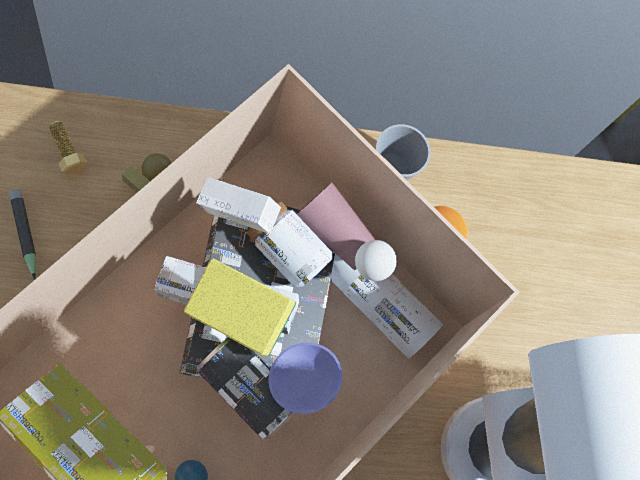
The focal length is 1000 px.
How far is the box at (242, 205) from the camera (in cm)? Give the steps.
Real size: about 9.8 cm
Edge pixels: (200, 192), (276, 217)
Apparent size = sqrt((276 - 200)^2 + (217 - 192)^2) = 80 px
Distance = focal length * real size / apparent size = 1000 * 9.8 / 80 = 122.5 cm
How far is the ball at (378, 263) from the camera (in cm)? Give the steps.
Real size: about 5.0 cm
Edge pixels: (361, 246), (389, 274)
Apparent size = sqrt((389 - 361)^2 + (274 - 246)^2) = 40 px
Distance = focal length * real size / apparent size = 1000 * 5.0 / 40 = 125.0 cm
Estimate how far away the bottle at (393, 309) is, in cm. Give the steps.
Real size: about 13.5 cm
Edge pixels: (355, 271), (426, 342)
Apparent size = sqrt((426 - 355)^2 + (342 - 271)^2) = 100 px
Distance = focal length * real size / apparent size = 1000 * 13.5 / 100 = 135.0 cm
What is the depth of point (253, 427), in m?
1.20
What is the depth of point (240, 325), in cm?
118.2
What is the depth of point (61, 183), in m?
1.39
